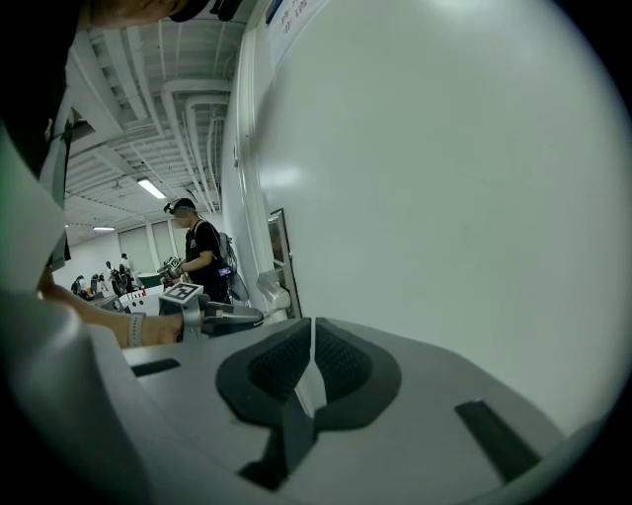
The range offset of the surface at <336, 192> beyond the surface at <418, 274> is 5.3 cm.
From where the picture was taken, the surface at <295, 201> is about 22.4 cm away.
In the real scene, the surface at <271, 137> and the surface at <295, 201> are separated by 16.3 cm, point to point.
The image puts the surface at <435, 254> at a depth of 8.3 cm.
